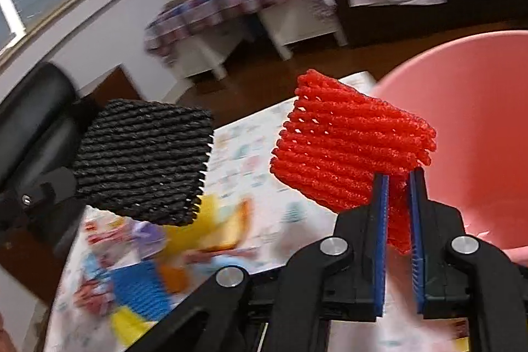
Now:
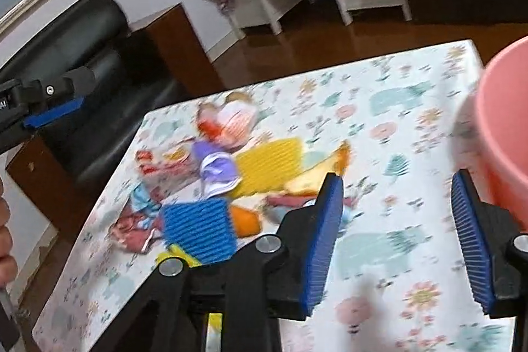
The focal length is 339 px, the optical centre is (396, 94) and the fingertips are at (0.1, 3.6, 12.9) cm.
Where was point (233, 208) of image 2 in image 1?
[162, 268]
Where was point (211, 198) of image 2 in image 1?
[144, 261]
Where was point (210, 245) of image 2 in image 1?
[149, 303]
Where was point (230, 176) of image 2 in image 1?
[158, 238]
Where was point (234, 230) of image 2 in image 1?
[165, 288]
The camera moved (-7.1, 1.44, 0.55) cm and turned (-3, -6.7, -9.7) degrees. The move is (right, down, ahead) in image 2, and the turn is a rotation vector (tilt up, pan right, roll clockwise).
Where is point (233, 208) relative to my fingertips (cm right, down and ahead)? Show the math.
Match in image 1: (162, 268)
Lens distortion: too large to triangulate
Depth ≈ 24.7 cm
Right of the camera ≈ -13.6 cm
Down from the camera ≈ 9.5 cm
Offset = (right, down, depth) - fingertips = (-13.6, 9.5, 24.7) - (0.1, 3.6, 12.9) = (-13.7, 5.9, 11.8) cm
Between the fingers? no
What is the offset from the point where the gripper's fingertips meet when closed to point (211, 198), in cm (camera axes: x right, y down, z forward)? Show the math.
Match in image 1: (144, 261)
Lens distortion: too large to triangulate
Depth ≈ 23.7 cm
Right of the camera ≈ -15.2 cm
Down from the camera ≈ 8.6 cm
Offset = (right, down, depth) - fingertips = (-15.2, 8.6, 23.7) - (0.1, 3.6, 12.9) = (-15.3, 5.0, 10.8) cm
Between the fingers? no
